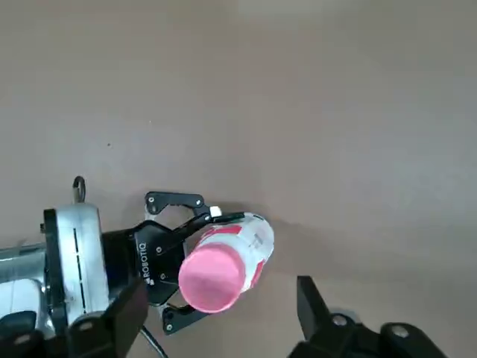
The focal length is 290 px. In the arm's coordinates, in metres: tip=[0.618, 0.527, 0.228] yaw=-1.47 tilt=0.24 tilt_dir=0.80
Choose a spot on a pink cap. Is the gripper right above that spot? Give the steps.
Pink cap: at (212, 271)
Spot straight below the gripper: (230, 272)
Gap right in the image ≈ -0.011 m
Gap up in the image ≈ 0.001 m
Image right, in the arm's axes = (cos(yaw), sin(yaw)) = (cos(-1.47), sin(-1.47)) = (0.101, -0.995)
Image up, in the arm's axes = (-sin(yaw), cos(yaw)) = (0.995, 0.101)
Move = gap right * image right + gap up * image up = -0.011 * (0.101, -0.995) + 0.001 * (0.995, 0.101) = (0.000, 0.011) m
Target = tip + move = (0.618, 0.527) + (0.000, 0.011) = (0.618, 0.538) m
Length of the move = sqrt(0.000^2 + 0.011^2) = 0.011 m
Lined up (within 0.02 m)? 0.011 < 0.02, so yes
